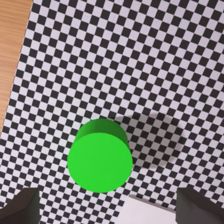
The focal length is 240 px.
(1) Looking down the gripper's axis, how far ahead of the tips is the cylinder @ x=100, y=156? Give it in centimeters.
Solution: 10.2 cm.
